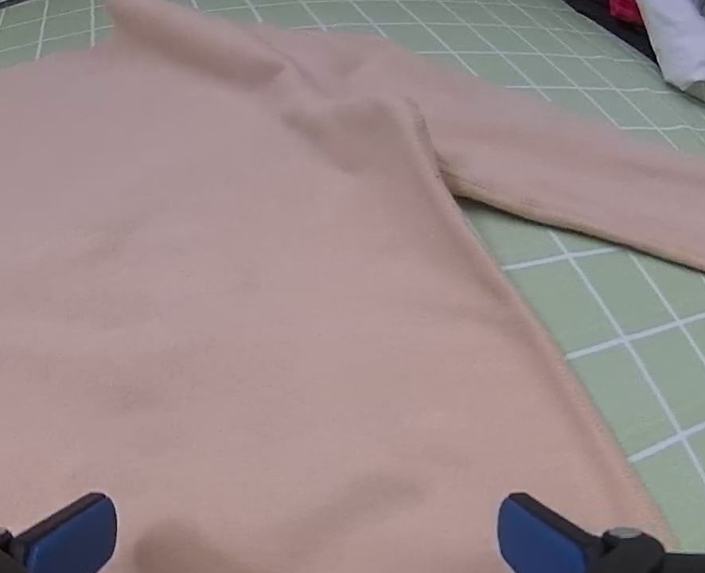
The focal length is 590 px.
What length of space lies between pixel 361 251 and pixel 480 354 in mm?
63

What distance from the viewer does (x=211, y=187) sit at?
0.253 metres

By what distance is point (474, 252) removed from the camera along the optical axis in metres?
0.232

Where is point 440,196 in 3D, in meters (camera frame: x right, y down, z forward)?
(0.036, -0.038, 0.242)

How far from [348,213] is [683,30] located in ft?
1.108

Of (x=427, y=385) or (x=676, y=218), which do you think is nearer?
(x=427, y=385)

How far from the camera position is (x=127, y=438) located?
17.4cm

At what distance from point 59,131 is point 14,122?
3.5cm

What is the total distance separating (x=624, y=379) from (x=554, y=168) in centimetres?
12.8

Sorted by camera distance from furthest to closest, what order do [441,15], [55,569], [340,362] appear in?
[441,15]
[340,362]
[55,569]

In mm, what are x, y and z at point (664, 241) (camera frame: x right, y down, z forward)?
(157, -26, 270)

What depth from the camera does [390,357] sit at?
0.682 ft

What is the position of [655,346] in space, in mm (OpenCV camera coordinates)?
(130, 23, 229)

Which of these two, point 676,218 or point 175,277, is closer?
point 175,277

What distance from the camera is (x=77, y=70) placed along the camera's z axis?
1.054 ft

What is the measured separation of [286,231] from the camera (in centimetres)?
24.0

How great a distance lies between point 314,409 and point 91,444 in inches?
2.90

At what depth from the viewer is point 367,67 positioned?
34.2 centimetres

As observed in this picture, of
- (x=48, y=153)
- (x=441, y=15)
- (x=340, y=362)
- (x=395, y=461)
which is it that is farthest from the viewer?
(x=441, y=15)

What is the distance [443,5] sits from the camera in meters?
0.440

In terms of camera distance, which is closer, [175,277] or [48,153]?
[175,277]

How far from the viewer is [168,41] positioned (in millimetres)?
322

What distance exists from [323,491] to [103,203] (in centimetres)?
15.6
